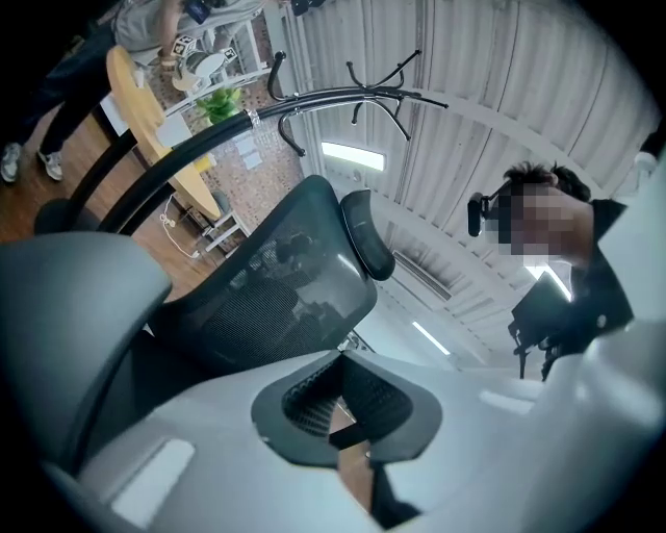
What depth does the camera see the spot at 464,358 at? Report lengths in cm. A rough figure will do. About 284 cm
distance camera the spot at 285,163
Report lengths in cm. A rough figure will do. About 261 cm
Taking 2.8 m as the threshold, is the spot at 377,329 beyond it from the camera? Yes
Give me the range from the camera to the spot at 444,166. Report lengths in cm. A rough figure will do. About 147 cm
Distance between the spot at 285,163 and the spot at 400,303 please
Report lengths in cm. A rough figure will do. About 416 cm
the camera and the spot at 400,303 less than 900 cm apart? Yes
